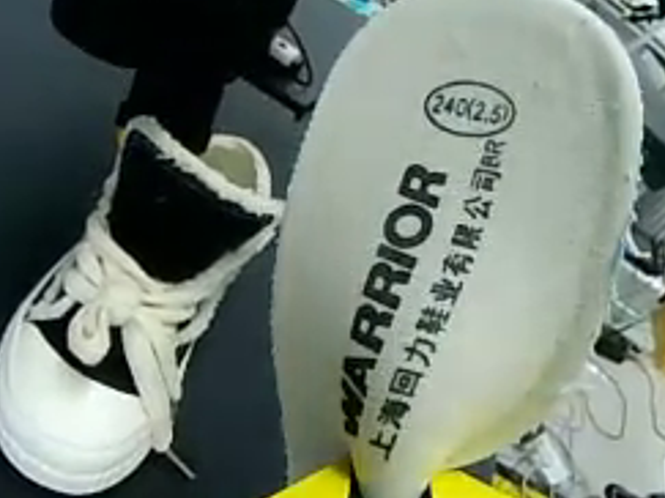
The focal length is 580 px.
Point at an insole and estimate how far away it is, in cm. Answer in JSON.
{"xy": [458, 239], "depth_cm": 9.8}
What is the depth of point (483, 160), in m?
0.10
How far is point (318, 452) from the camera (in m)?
0.11
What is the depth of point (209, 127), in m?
0.28
